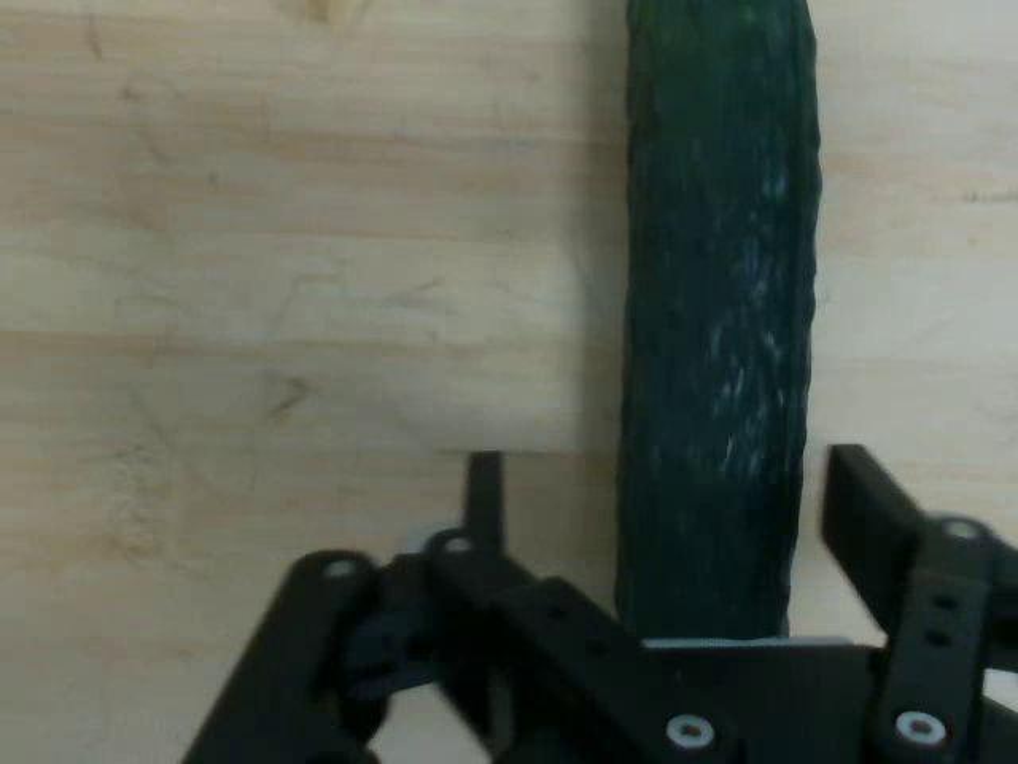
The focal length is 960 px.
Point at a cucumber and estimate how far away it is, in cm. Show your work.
Position in the image: (722, 70)
Endpoints: (627, 316), (811, 320)
Size in the image = √((811 − 627)² + (320 − 316)²) = 184 px
True size ≈ 3.7 cm
Distance = focal length × true size ÷ size in the image = 960 × 3.7 ÷ 184 = 19.3 cm
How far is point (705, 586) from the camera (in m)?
0.196
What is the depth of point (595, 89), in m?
0.238
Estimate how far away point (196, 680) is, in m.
0.223
